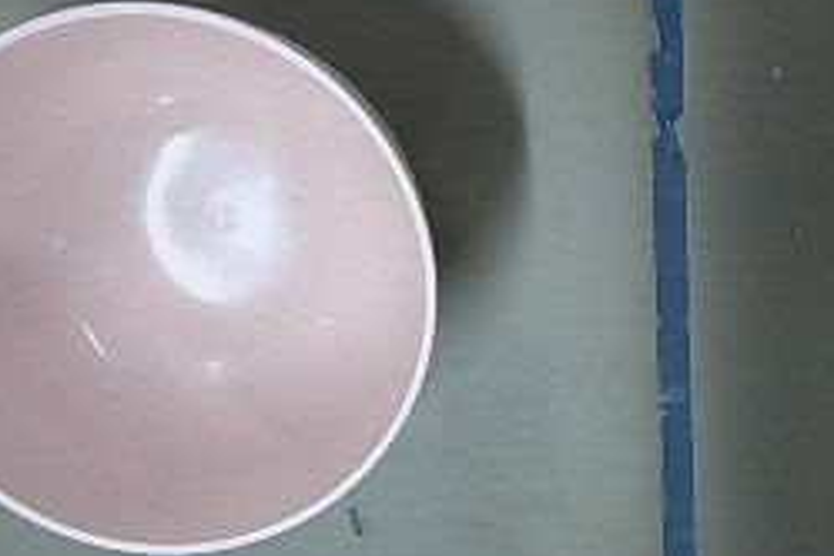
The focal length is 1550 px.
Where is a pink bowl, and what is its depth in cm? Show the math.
Pixel: (149, 252)
Edge pixels: (150, 5), (150, 550)
Size in the image = 550 − 5 = 545 px
Real size ≈ 14.7 cm
Distance from the camera = focal length × real size ÷ size in the image = 1550 × 14.7 ÷ 545 = 41.8 cm
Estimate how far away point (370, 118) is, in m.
0.390
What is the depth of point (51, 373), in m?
0.447
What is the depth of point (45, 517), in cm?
41.4
